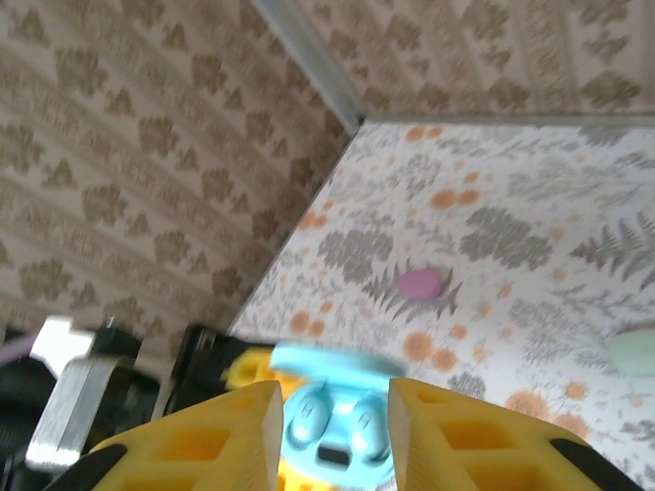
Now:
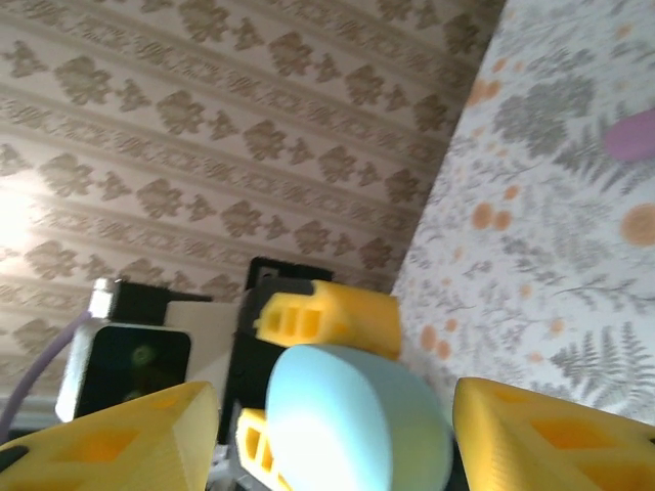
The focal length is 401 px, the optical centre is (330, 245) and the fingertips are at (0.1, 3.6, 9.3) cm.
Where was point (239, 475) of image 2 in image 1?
out of view
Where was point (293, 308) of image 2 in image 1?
[256, 362]
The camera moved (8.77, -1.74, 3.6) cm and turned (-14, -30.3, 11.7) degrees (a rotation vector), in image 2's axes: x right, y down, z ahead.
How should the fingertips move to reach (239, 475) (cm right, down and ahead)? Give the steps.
Match in image 1: out of view, so can't triangulate
Depth ≈ 15.2 cm
Right of the camera = (x - centre x) · depth / focal length = (239 - 330) · 15.2 / 401 = -3.4 cm
Down from the camera = (y - centre y) · depth / focal length = (475 - 245) · 15.2 / 401 = 8.7 cm
From the fingertips = (right, down, depth) - fingertips = (-3.4, 8.7, 15.2) - (0.1, 3.6, 9.3) = (-3.5, 5.1, 5.9) cm
Is that point where the fingertips would close? no
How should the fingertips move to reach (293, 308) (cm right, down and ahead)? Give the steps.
Match in image 1: (256, 362)
Lens distortion: small
Without the rotation = (256, 362) rotated by (14, 30.3, -11.7) degrees = (489, 253)
Disparity in x = 489 - 293 = 196 px
Pixels from centre = 489 - 330 = 159 px
Depth = (focal length · move right - pixels from centre · move ahead) / disparity = (401 · 8.77 - 159 · 3.6) / 196 = (3516.77 - 572.4) / 196 = 2944.37 / 196 = 15.0 cm
Right of the camera = (x - centre x) · depth / focal length = (293 - 330) · 15.0 / 401 = -1.4 cm
Down from the camera = (y - centre y) · depth / focal length = (308 - 245) · 15.0 / 401 = 2.4 cm
From the fingertips = (right, down, depth) - fingertips = (-1.4, 2.4, 15.0) - (0.1, 3.6, 9.3) = (-1.5, -1.2, 5.7) cm
Is that point where the fingertips would close? no
